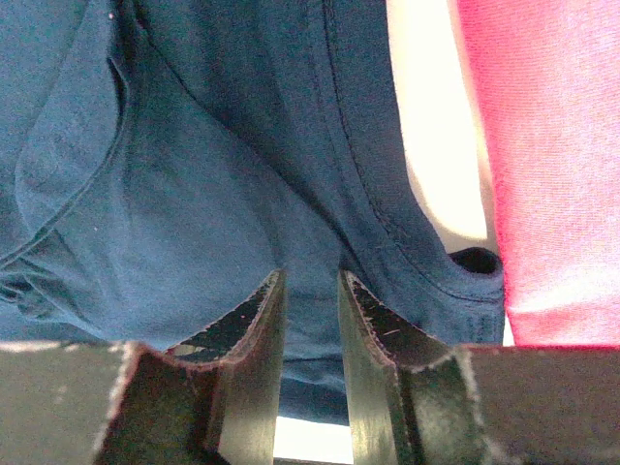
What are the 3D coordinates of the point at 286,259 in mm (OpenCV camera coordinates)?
(-11, 10, 153)

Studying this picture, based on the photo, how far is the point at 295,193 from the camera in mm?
140

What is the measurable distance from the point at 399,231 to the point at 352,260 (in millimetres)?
24

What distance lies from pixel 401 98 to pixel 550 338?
0.307 feet

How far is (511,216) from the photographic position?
108mm

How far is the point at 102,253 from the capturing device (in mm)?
178

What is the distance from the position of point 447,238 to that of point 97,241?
154 millimetres

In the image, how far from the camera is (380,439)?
6.7cm

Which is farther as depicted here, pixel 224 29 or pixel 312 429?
pixel 312 429

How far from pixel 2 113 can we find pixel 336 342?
0.567 ft

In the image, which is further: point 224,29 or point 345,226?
point 345,226

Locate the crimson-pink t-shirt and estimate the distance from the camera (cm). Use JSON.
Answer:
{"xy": [552, 145], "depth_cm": 9.1}

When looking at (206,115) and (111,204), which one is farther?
(111,204)

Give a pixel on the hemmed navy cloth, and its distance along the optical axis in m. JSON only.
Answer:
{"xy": [194, 145], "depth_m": 0.140}

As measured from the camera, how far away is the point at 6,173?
0.560ft

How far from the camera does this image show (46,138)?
151 millimetres

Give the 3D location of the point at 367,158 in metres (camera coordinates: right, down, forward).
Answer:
(0.017, -0.024, 0.121)

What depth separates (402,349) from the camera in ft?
0.239

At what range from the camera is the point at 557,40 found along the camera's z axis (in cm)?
8.2
